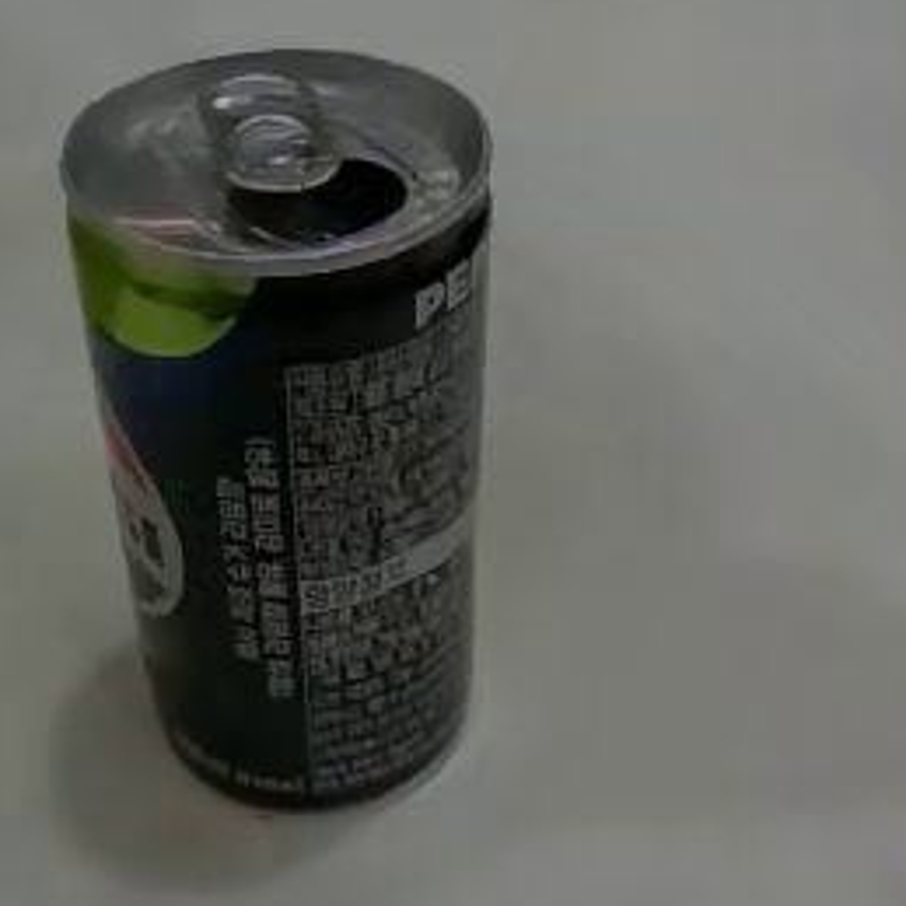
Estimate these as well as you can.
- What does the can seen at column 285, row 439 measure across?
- 4.9 cm.
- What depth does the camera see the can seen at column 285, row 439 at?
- 16.4 cm.
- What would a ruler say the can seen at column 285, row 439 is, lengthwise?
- 11.1 cm.
